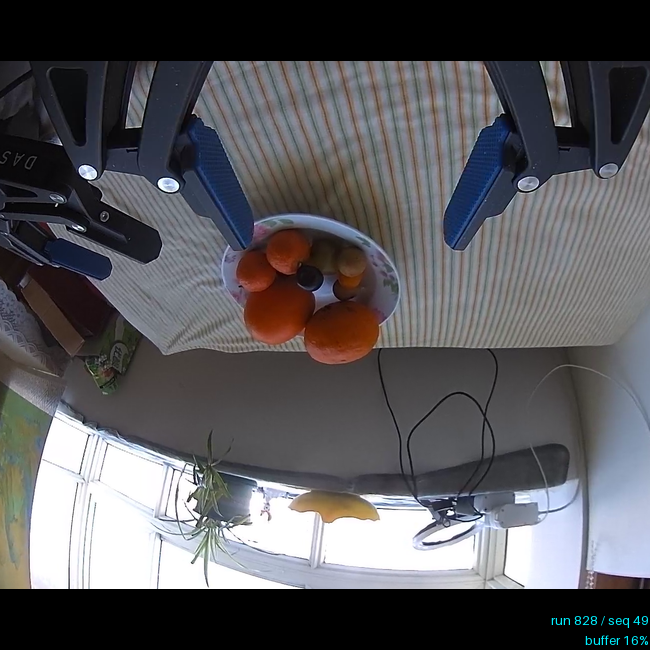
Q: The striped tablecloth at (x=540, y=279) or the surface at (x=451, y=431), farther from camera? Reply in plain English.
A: Out of the striped tablecloth at (x=540, y=279) and the surface at (x=451, y=431), the one further from the camera is the surface at (x=451, y=431).
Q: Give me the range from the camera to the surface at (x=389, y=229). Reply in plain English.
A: The camera's distance to the surface at (x=389, y=229) comes out to 10.1 inches.
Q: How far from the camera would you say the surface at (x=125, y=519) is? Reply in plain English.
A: Looking through the camera, the surface at (x=125, y=519) is about 48.4 inches away.
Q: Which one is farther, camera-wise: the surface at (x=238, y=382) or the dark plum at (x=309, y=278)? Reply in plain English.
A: Between the dark plum at (x=309, y=278) and the surface at (x=238, y=382), the one that lies farther from the camera is the surface at (x=238, y=382).
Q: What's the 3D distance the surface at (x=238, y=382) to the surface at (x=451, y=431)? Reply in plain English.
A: The distance from the surface at (x=238, y=382) to the surface at (x=451, y=431) is 18.2 inches.
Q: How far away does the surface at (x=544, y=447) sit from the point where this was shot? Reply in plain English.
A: The depth of the surface at (x=544, y=447) is 16.4 inches.
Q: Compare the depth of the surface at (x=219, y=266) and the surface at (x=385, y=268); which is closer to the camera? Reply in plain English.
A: In this photo, of the surface at (x=219, y=266) and the surface at (x=385, y=268), the one closer to the camera is the surface at (x=385, y=268).
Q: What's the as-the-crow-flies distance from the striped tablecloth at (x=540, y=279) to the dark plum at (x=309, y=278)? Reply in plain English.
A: Measured point to point, the striped tablecloth at (x=540, y=279) and the dark plum at (x=309, y=278) are 9.5 inches apart.
